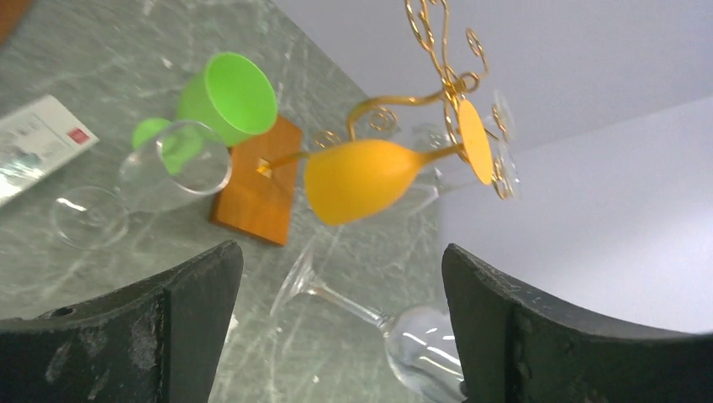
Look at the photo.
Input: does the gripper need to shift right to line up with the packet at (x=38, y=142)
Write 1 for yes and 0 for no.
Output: 0
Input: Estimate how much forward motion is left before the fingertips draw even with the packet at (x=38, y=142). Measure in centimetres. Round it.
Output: 16 cm
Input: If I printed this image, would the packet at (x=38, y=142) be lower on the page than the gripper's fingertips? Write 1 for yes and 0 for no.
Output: 0
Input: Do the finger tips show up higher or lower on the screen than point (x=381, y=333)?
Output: higher
